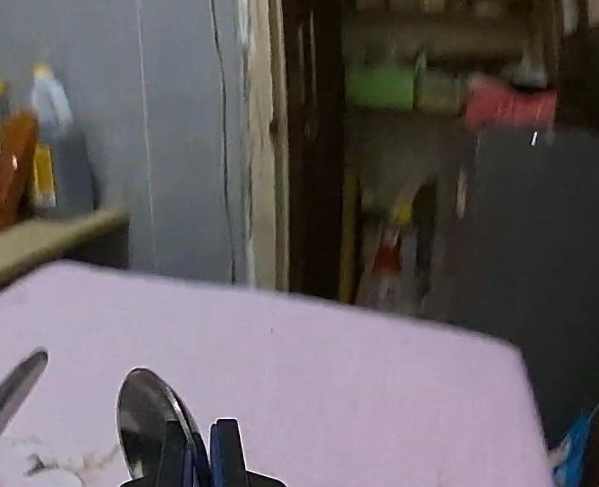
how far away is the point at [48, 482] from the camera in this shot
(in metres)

0.219 metres

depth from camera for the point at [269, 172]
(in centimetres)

77.8 centimetres

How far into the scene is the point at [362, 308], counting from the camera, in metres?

1.813 metres

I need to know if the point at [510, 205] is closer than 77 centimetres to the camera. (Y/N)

N

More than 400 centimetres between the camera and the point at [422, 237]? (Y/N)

N

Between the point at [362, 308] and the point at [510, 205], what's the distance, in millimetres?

853 millimetres

